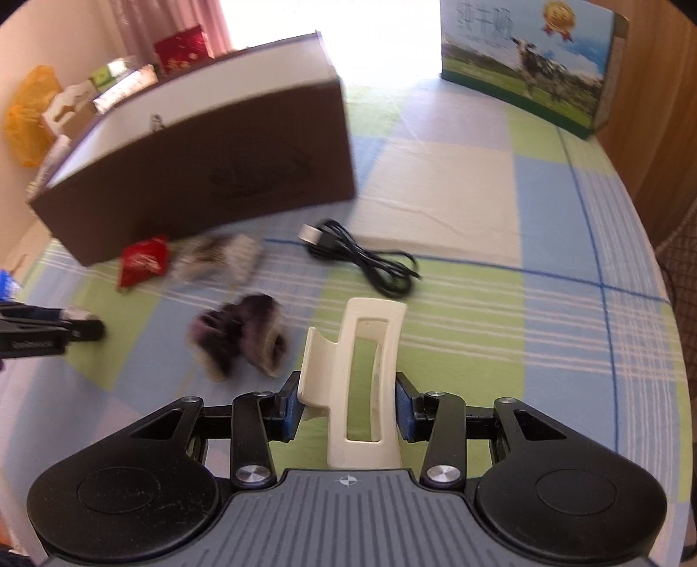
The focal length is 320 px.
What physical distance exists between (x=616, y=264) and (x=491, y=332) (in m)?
0.154

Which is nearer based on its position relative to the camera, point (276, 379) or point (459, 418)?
point (459, 418)

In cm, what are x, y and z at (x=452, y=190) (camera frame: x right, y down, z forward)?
(10.0, -10.4, 28.4)

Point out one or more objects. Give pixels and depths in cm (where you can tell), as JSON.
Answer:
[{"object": "USB cable", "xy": [362, 257]}, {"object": "scrunchie", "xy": [240, 343], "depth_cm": 19.5}, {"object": "brown box", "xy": [209, 175], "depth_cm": 24.4}]

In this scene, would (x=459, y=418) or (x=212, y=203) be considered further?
(x=212, y=203)

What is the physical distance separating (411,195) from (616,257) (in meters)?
0.207

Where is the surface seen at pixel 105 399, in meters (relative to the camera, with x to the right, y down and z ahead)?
(-0.199, 0.081, 0.206)

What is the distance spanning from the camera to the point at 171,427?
0.074m

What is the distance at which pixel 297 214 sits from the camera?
0.292 meters

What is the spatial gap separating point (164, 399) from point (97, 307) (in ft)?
0.501

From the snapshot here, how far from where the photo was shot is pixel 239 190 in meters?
0.265

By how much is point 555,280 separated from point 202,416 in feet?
0.822

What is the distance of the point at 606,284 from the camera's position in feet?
0.681

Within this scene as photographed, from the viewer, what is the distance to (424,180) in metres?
0.296

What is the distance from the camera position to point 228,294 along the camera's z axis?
25.3cm

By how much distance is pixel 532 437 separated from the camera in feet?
0.234

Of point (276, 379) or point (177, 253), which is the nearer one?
point (276, 379)

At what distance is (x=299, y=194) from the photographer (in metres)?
0.280
